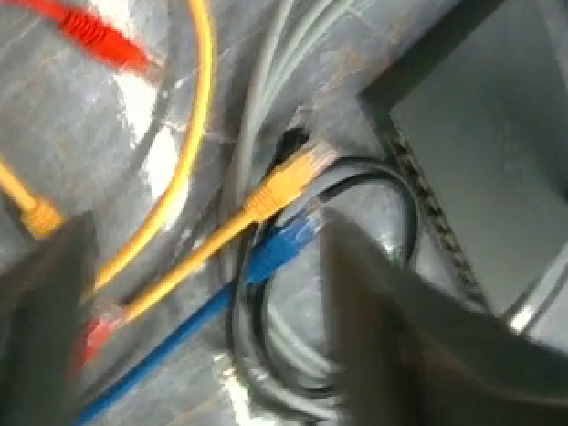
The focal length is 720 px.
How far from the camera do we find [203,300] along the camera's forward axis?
0.332 m

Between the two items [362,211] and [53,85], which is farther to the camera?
[362,211]

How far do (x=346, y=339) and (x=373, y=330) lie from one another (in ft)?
0.066

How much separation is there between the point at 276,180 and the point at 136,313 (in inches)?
3.29

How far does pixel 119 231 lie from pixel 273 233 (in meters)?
0.064

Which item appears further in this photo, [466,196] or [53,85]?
[466,196]

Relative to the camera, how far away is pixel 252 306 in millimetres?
325

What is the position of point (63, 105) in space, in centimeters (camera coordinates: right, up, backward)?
(-8.4, 4.1, -26.5)

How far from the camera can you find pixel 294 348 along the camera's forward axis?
0.366 m

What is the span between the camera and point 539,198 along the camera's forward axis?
402 millimetres

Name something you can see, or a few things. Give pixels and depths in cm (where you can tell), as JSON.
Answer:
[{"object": "blue cable", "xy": [212, 309]}, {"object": "box", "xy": [504, 156], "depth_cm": 37.3}]

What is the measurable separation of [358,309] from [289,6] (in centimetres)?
21.5

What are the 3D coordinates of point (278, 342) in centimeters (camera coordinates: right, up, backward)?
(-0.4, -6.2, -35.9)

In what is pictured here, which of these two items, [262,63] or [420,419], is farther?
[262,63]

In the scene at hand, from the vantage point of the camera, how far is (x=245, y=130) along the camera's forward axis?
0.301 m

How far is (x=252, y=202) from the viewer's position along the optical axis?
0.294 m

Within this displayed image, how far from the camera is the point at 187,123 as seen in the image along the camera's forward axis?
0.294 metres

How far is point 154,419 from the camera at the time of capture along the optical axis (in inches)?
13.35
